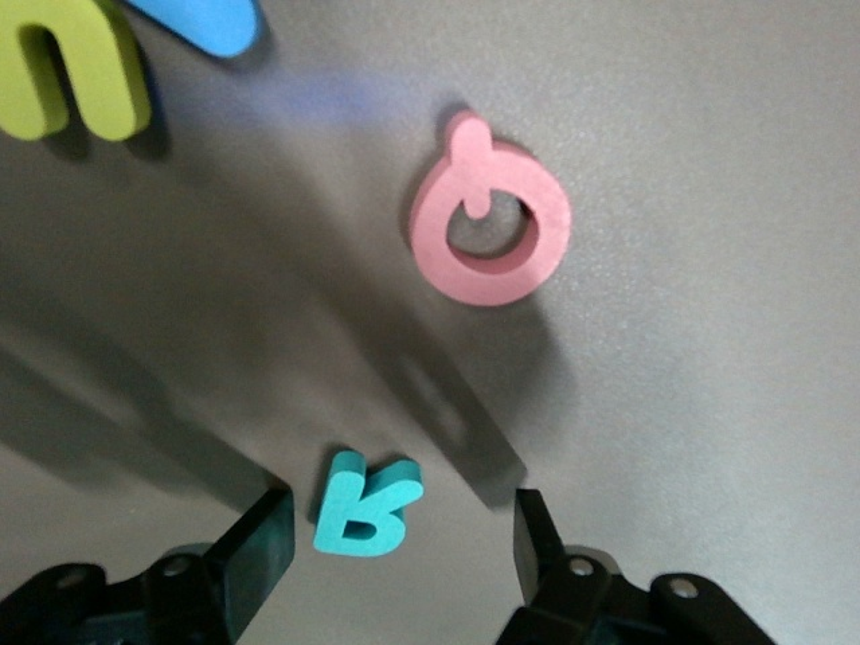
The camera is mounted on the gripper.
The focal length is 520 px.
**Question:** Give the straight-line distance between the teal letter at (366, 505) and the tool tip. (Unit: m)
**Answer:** 0.028

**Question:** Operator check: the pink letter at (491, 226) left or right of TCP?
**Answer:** right

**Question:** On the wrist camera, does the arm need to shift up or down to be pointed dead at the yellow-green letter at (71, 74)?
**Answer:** up

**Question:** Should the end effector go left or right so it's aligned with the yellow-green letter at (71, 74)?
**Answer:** left

